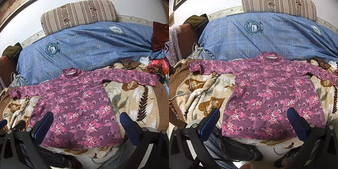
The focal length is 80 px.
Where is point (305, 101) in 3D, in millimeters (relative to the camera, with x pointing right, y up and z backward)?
(238, -77, -301)

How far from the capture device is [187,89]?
1.101 feet

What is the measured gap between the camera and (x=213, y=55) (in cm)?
59.3

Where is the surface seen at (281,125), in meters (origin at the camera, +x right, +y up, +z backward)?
(0.099, -0.148, -0.250)

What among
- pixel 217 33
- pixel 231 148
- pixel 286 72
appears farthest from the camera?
pixel 217 33

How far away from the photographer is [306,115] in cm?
25.6

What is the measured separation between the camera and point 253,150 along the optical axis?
36.9cm

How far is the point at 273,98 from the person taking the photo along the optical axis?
0.301 metres

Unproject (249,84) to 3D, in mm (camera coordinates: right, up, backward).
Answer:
(-18, -1, -394)

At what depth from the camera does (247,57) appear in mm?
598

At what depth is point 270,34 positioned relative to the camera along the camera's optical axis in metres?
0.517

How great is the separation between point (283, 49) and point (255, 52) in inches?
8.56

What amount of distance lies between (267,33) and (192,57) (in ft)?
2.101

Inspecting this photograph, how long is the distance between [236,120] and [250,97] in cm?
11.0

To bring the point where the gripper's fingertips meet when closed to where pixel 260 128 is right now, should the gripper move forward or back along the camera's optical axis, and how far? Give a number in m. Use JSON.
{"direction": "forward", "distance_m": 0.123}

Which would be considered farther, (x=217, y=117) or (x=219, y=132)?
(x=219, y=132)

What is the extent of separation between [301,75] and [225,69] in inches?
18.73

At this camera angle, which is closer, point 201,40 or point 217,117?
point 217,117

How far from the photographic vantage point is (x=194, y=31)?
0.524 m

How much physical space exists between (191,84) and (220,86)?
0.648 feet

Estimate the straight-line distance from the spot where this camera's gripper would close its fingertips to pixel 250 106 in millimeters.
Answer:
179

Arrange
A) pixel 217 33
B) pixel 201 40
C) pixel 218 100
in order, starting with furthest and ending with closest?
pixel 201 40
pixel 217 33
pixel 218 100

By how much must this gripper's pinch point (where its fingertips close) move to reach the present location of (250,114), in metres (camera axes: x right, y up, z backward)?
(-0.012, -0.075, -0.154)

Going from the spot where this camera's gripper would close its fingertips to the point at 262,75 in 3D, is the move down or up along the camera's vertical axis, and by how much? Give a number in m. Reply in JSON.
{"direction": "up", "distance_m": 0.083}

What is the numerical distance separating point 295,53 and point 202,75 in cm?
68.8

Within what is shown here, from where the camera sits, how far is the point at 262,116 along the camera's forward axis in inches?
10.68
